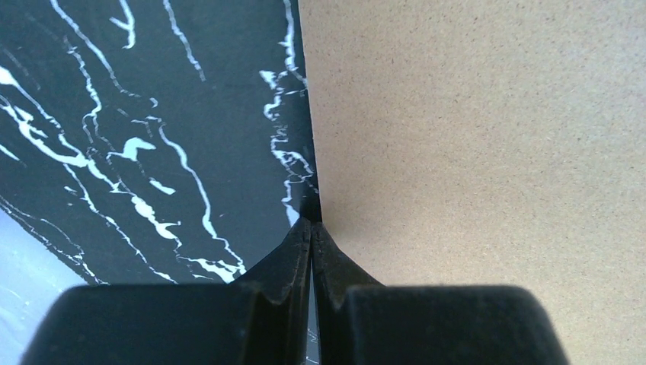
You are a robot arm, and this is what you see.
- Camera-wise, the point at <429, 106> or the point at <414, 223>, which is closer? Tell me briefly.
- The point at <429, 106>, I think.
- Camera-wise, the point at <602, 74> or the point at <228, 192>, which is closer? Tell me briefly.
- The point at <602, 74>, I think.
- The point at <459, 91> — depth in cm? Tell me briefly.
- The camera is 10.1 cm from the point at <459, 91>.
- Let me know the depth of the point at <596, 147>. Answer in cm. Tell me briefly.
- Approximately 10.6 cm.
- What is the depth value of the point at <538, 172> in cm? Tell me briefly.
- Its depth is about 11.4 cm.
